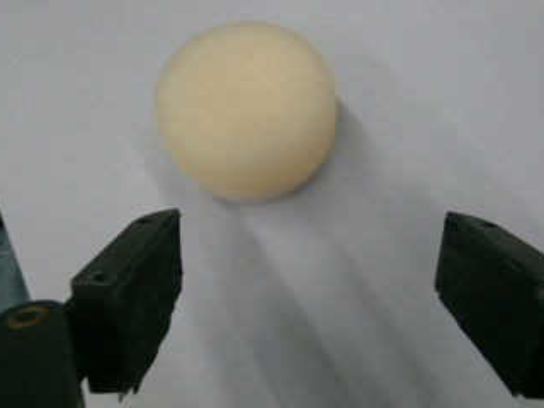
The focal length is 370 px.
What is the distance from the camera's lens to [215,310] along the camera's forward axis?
5.14 inches

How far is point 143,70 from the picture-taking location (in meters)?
0.174

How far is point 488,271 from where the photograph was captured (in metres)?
0.075

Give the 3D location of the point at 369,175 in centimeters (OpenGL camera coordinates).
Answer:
(3.8, 1.1, -14.5)

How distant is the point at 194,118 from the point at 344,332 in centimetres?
8.7

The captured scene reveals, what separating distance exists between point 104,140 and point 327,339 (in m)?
0.123

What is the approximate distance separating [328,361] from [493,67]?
0.141 m

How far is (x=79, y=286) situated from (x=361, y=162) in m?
0.114

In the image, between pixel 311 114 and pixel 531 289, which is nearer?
pixel 531 289

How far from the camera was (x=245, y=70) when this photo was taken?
0.407ft

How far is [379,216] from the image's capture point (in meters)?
0.138

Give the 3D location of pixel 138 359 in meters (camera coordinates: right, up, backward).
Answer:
(-0.024, -0.028, -0.067)

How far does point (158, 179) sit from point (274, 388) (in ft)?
0.296

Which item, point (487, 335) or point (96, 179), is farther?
point (96, 179)

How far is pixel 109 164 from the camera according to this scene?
0.156 m

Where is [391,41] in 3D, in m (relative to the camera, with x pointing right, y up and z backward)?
(0.055, 0.074, -0.168)

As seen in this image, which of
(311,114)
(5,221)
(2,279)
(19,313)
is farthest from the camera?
(2,279)

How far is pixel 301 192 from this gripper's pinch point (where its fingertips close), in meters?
0.034

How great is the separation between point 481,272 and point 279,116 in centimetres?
7.4

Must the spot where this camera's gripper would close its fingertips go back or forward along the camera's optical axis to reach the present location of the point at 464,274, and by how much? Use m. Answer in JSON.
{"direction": "back", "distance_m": 0.030}

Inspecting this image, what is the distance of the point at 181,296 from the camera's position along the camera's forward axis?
5.24 inches

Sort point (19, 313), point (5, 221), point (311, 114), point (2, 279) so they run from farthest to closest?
point (2, 279) → point (5, 221) → point (311, 114) → point (19, 313)

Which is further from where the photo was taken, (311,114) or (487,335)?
(311,114)

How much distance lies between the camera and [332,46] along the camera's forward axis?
0.558 feet

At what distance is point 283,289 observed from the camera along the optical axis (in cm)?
13.1

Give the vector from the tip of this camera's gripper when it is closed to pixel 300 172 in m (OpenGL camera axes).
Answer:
(0.000, 0.017, -0.015)

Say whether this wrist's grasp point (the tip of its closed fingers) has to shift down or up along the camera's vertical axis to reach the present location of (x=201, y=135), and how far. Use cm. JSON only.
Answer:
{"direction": "up", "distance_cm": 2.9}
